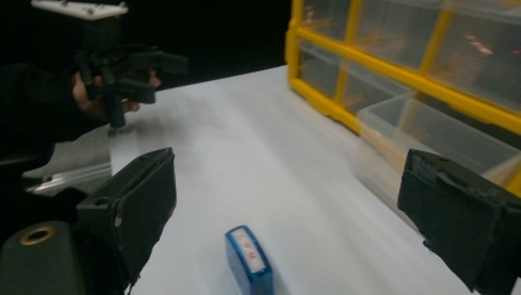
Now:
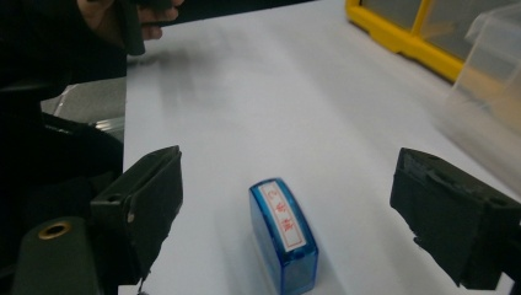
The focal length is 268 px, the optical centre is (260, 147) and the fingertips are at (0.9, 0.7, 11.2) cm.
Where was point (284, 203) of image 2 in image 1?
[249, 242]
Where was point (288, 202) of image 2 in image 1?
[251, 241]
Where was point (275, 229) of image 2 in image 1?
[244, 259]
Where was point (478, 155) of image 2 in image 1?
[382, 194]
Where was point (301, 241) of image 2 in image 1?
[261, 265]
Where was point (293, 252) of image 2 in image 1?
[256, 272]
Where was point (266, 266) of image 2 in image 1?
[240, 291]
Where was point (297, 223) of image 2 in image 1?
[259, 254]
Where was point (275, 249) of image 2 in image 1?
[245, 272]
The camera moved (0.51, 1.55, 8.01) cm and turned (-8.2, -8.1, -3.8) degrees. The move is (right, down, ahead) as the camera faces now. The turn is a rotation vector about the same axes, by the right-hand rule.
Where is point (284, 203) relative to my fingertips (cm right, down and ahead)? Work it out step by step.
Match in image 1: (249, 242)
Lens distortion: small
With the camera's turn undone = (249, 242) rotated by (8.2, 8.1, 3.8) degrees = (282, 201)
Parallax in x = 282 - 284 = -2 px, too small to triangulate
Depth by eye ≈ 13.3 cm
Right of the camera = (x - centre x) · depth / focal length = (284 - 260) · 13.3 / 268 = 1.2 cm
Down from the camera = (y - centre y) · depth / focal length = (203 - 147) · 13.3 / 268 = 2.8 cm
From the fingertips = (right, down, depth) - fingertips = (1.2, 2.8, 13.3) - (0.9, 0.7, 11.2) = (0.3, 2.1, 2.1) cm
Is that point where the fingertips would close? no
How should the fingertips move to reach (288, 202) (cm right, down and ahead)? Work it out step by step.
Match in image 1: (251, 241)
Lens distortion: small
With the camera's turn undone = (251, 241) rotated by (8.2, 8.1, 3.8) degrees = (284, 200)
Parallax in x = 284 - 288 = -4 px, too small to triangulate
Depth by eye ≈ 13.3 cm
Right of the camera = (x - centre x) · depth / focal length = (288 - 260) · 13.3 / 268 = 1.4 cm
Down from the camera = (y - centre y) · depth / focal length = (202 - 147) · 13.3 / 268 = 2.7 cm
From the fingertips = (right, down, depth) - fingertips = (1.4, 2.7, 13.3) - (0.9, 0.7, 11.2) = (0.5, 2.0, 2.1) cm
Is that point where the fingertips would close? no
